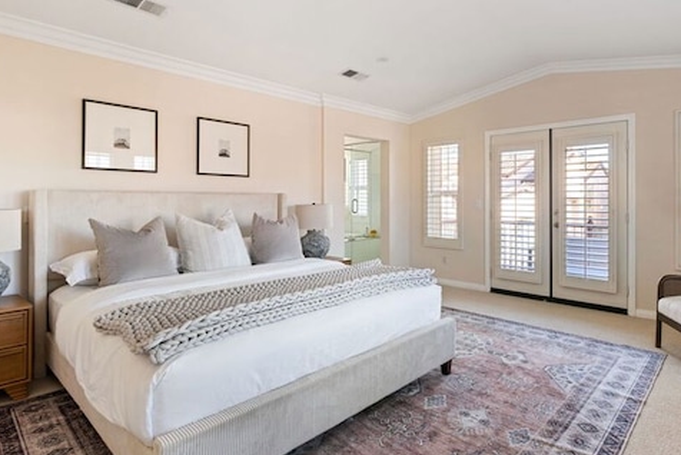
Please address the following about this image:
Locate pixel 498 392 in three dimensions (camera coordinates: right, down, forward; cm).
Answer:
(105, 108, 273)

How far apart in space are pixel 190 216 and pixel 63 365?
1.57 m

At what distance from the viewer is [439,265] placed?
6124 millimetres

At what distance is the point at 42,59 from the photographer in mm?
3238

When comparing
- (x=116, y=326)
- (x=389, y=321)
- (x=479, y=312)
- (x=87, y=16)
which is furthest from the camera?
(x=479, y=312)

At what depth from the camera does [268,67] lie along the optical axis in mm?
4246

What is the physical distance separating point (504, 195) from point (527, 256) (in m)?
0.84

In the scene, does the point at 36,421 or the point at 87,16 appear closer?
the point at 36,421

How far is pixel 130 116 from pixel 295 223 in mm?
1700

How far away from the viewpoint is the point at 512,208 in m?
5.25

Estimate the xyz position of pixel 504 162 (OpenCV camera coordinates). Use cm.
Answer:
(217, -86, 529)

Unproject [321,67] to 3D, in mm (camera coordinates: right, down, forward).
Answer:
(-194, -1699, 4345)

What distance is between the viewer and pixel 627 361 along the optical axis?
3166mm

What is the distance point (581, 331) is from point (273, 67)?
4.02 m

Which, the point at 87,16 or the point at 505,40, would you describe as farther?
the point at 505,40

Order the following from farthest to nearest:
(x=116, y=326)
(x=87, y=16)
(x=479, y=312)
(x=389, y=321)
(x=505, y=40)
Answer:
(x=479, y=312) → (x=505, y=40) → (x=87, y=16) → (x=389, y=321) → (x=116, y=326)

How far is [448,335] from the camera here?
292cm

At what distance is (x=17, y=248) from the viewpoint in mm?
2836

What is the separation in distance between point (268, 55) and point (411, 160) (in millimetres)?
3062

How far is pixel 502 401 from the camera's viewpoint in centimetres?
263

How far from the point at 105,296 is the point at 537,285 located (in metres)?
4.61

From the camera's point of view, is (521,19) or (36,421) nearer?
(36,421)

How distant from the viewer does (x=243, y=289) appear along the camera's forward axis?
2439 millimetres
